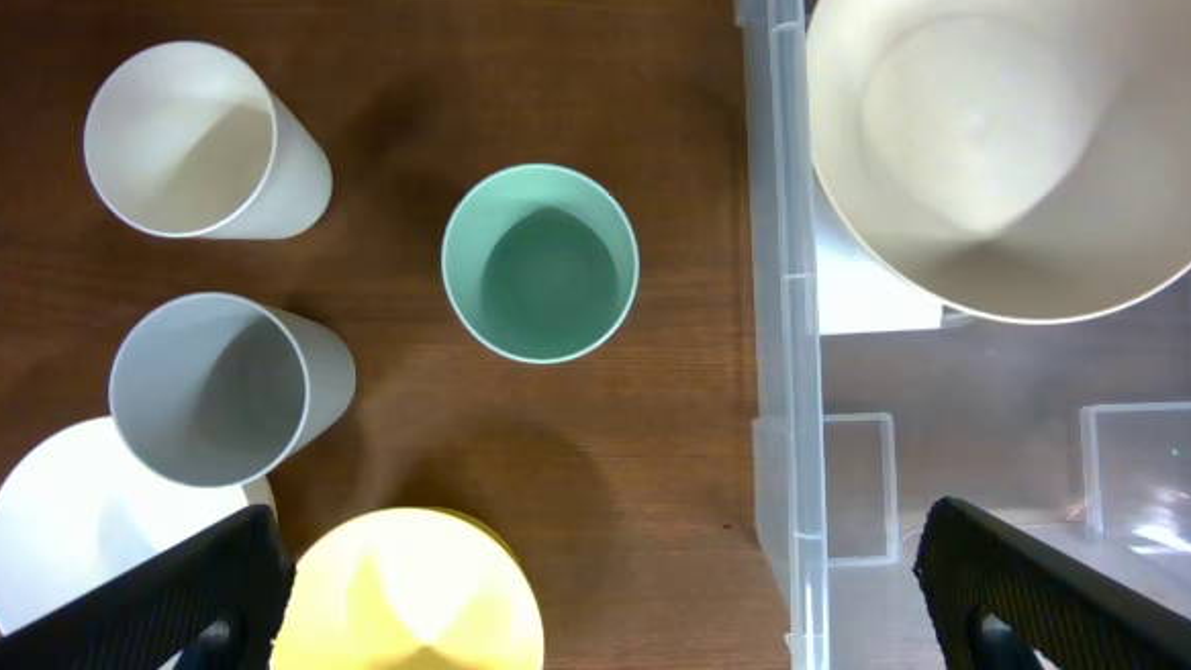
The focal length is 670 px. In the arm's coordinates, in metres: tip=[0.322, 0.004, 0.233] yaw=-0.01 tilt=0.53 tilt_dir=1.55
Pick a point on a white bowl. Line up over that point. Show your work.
White bowl: pixel (1038, 60)
Where the gripper would land: (607, 404)
Gap right in the image ~ 0.225 m
Gap up in the image ~ 0.180 m
Image right, in the arm's axes = (cos(yaw), sin(yaw)) = (cos(-0.01), sin(-0.01)) = (1.000, -0.010)
Image up, in the arm's axes = (-sin(yaw), cos(yaw)) = (0.010, 1.000)
Move = gap right * image right + gap up * image up = 0.225 * (1.000, -0.010) + 0.180 * (0.010, 1.000) = (0.227, 0.178) m
New position = tip + move = (0.322, 0.004) + (0.227, 0.178) = (0.549, 0.182) m
Length of the move = sqrt(0.227**2 + 0.178**2) = 0.288 m
Lined up to begin with (within 0.02 m)? 0.288 >= 0.02, so no
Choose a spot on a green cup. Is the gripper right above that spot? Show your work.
Green cup: pixel (538, 252)
Where the gripper would land: (607, 404)
Gap right in the image ~ -0.036 m
Gap up in the image ~ 0.077 m
Image right, in the arm's axes = (cos(yaw), sin(yaw)) = (cos(-0.01), sin(-0.01)) = (1.000, -0.010)
Image up, in the arm's axes = (-sin(yaw), cos(yaw)) = (0.010, 1.000)
Move = gap right * image right + gap up * image up = -0.036 * (1.000, -0.010) + 0.077 * (0.010, 1.000) = (-0.035, 0.077) m
New position = tip + move = (0.322, 0.004) + (-0.035, 0.077) = (0.287, 0.081) m
Length of the move = sqrt((-0.035)**2 + 0.077**2) = 0.085 m
Lined up (within 0.02 m)? 0.085 >= 0.02, so no
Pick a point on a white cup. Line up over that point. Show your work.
White cup: pixel (207, 162)
Where the gripper would land: (607, 404)
Gap right in the image ~ -0.195 m
Gap up in the image ~ 0.117 m
Image right, in the arm's axes = (cos(yaw), sin(yaw)) = (cos(-0.01), sin(-0.01)) = (1.000, -0.010)
Image up, in the arm's axes = (-sin(yaw), cos(yaw)) = (0.010, 1.000)
Move = gap right * image right + gap up * image up = -0.195 * (1.000, -0.010) + 0.117 * (0.010, 1.000) = (-0.194, 0.119) m
New position = tip + move = (0.322, 0.004) + (-0.194, 0.119) = (0.128, 0.123) m
Length of the move = sqrt((-0.194)**2 + 0.119**2) = 0.228 m
Lined up to begin with (within 0.02 m)? 0.228 >= 0.02, so no
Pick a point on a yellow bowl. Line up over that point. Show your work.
Yellow bowl: pixel (411, 595)
Where the gripper would land: (607, 404)
Gap right in the image ~ -0.098 m
Gap up in the image ~ -0.096 m
Image right, in the arm's axes = (cos(yaw), sin(yaw)) = (cos(-0.01), sin(-0.01)) = (1.000, -0.010)
Image up, in the arm's axes = (-sin(yaw), cos(yaw)) = (0.010, 1.000)
Move = gap right * image right + gap up * image up = -0.098 * (1.000, -0.010) + (-0.096) * (0.010, 1.000) = (-0.099, -0.095) m
New position = tip + move = (0.322, 0.004) + (-0.099, -0.095) = (0.223, -0.091) m
Length of the move = sqrt((-0.099)**2 + (-0.095)**2) = 0.137 m
Lined up to begin with (within 0.02 m)? 0.137 >= 0.02, so no
